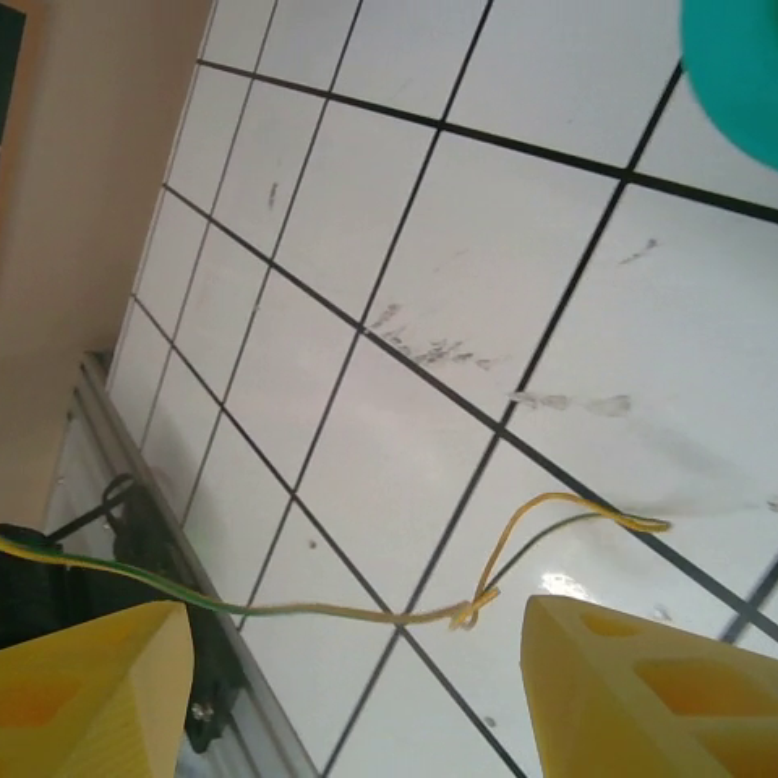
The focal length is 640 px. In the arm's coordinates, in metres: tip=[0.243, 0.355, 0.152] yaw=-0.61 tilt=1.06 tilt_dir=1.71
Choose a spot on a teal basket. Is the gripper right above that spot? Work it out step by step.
Teal basket: pixel (772, 65)
Going straight down, the gripper lands at: (738, 582)
Error right in the image ≈ 0.055 m
Error up in the image ≈ 0.077 m
Image right, in the arm's axes = (cos(yaw), sin(yaw)) = (cos(-0.61), sin(-0.61)) = (0.820, -0.573)
Image up, in the arm's axes = (-sin(yaw), cos(yaw)) = (0.573, 0.820)
Move = error right · image right + error up · image up = 0.055 · (0.820, -0.573) + 0.077 · (0.573, 0.820) = (0.089, 0.032) m
Target = tip + move = (0.243, 0.355) + (0.089, 0.032) = (0.332, 0.387) m
Length of the move = √(0.089² + 0.032²) = 0.095 m
Lined up (within 0.02 m)? 0.095 ≥ 0.02, so no
